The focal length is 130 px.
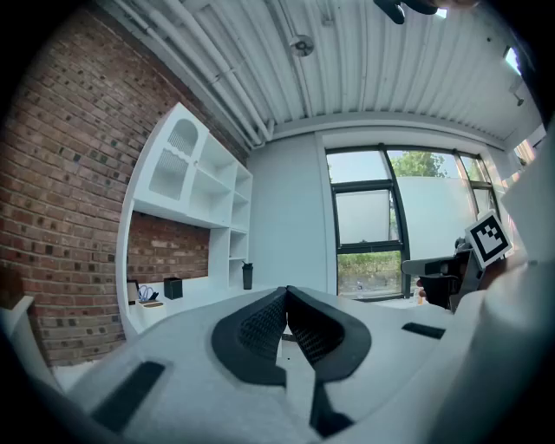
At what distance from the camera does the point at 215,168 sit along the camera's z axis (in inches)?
45.46

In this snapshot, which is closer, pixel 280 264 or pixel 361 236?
pixel 280 264

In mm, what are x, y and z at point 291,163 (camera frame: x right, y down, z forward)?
(143, -776, 1645)

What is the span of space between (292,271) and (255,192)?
43.31 inches

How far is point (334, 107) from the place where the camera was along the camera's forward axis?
140.5 centimetres

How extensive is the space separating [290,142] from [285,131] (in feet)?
0.60

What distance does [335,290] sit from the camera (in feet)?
3.90

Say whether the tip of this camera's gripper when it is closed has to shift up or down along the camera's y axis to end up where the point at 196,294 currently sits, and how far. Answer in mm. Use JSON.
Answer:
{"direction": "down", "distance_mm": 442}

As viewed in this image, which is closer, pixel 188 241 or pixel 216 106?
pixel 188 241

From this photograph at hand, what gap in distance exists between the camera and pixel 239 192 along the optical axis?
1.39 meters

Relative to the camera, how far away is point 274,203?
157.8cm

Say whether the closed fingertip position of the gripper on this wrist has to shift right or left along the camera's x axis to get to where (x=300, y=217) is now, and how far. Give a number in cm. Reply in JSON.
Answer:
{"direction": "right", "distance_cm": 21.0}

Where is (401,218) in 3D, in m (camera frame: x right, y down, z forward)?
(1.550, -0.051, 1.345)

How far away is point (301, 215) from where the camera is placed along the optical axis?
4.774ft

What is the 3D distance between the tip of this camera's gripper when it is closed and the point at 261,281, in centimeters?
145.7

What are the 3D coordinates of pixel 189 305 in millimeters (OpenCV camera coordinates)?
(-497, 456, 556)

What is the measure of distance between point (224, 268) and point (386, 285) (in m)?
1.86

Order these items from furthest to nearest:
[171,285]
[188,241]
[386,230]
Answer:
1. [386,230]
2. [188,241]
3. [171,285]

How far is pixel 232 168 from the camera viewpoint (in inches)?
44.68

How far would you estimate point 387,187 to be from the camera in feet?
4.86

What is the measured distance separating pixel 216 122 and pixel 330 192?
1.57m

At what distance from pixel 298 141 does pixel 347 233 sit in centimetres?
144.7

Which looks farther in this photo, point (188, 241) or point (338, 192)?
point (338, 192)

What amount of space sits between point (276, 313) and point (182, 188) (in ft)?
2.61

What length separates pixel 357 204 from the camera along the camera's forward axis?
64.47 inches

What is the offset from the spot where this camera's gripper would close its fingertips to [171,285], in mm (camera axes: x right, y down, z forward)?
(-646, 318, 477)

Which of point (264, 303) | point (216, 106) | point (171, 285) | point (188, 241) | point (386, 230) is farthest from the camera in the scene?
point (386, 230)
